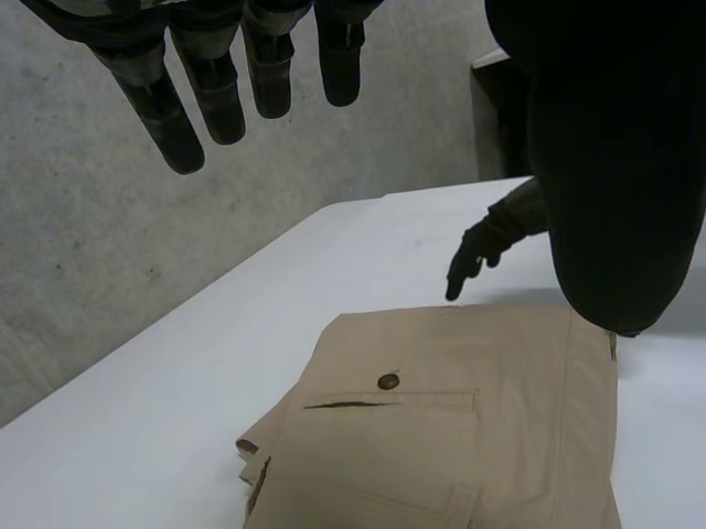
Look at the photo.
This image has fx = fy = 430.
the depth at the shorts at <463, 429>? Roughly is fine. I'd say 29 centimetres.
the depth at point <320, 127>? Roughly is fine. I'd say 102 centimetres.
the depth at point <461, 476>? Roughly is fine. I'd say 26 centimetres.
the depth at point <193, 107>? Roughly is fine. I'd say 77 centimetres.
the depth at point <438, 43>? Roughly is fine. I'd say 144 centimetres.
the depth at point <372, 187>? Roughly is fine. I'd say 118 centimetres.
